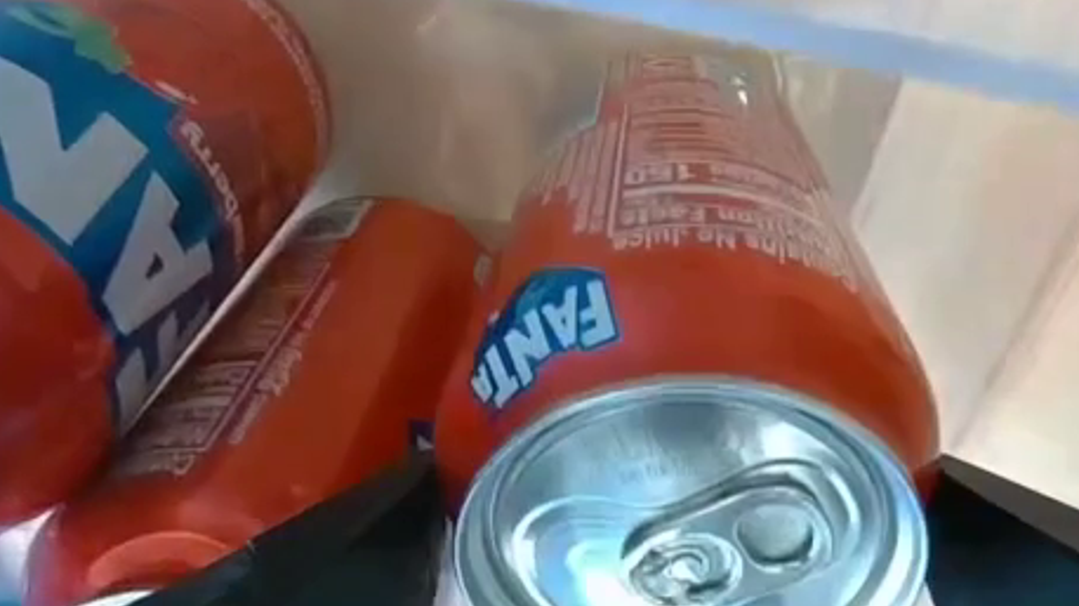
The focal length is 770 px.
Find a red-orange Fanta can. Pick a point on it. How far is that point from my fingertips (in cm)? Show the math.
Where the fingertips would meet: at (682, 483), depth: about 11.0 cm
Red-orange Fanta can: at (691, 390), depth: about 7.8 cm
Forward = object depth - fingertip depth = 7.8 - 11.0 = -3.2 cm
Right of the fingertips: about -0.2 cm
Down from the fingertips: about -1.5 cm
Straight-line distance = sqrt(forward^2 + right^2 + down^2) = sqrt((-3.2)^2 + (-0.2)^2 + (-1.5)^2) = 3.5 cm
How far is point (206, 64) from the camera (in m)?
0.131
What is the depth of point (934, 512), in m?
0.097
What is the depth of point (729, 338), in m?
0.080
